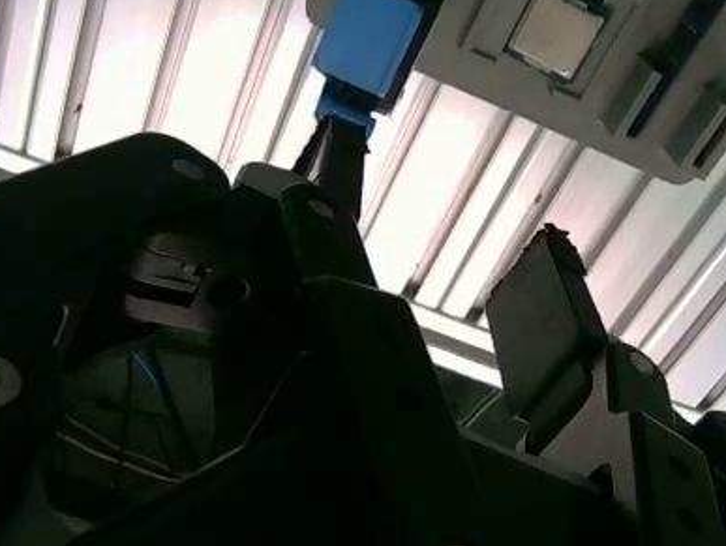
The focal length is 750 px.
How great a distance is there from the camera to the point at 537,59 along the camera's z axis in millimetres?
330

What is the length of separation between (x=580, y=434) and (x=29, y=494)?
0.074 meters

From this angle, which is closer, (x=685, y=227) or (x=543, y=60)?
(x=543, y=60)

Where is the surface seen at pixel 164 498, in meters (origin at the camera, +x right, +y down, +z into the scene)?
(-0.018, 0.020, 0.068)

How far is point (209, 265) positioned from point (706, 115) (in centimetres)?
29.8

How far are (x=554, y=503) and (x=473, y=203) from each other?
0.314 meters

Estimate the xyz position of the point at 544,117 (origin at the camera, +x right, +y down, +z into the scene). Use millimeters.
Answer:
(88, -75, 353)

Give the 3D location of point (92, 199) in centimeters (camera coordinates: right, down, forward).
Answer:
(-3.3, -0.9, 9.3)

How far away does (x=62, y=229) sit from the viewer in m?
0.086

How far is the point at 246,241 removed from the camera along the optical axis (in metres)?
0.105

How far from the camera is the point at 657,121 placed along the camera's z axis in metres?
0.347

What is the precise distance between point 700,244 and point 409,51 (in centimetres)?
26.7

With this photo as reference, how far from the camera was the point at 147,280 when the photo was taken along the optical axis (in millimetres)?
99

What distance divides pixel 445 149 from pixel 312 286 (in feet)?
0.964

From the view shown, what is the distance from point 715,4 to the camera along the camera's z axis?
0.984 feet

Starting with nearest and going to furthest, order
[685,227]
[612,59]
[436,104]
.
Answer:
[612,59] → [436,104] → [685,227]

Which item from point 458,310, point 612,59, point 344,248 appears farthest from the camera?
point 458,310

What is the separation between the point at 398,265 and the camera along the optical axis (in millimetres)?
416

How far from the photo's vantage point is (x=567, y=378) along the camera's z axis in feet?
0.400

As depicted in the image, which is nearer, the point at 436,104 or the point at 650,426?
the point at 650,426

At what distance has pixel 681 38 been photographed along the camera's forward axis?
1.040 ft

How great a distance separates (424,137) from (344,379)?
306 millimetres

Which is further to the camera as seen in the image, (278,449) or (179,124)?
(179,124)
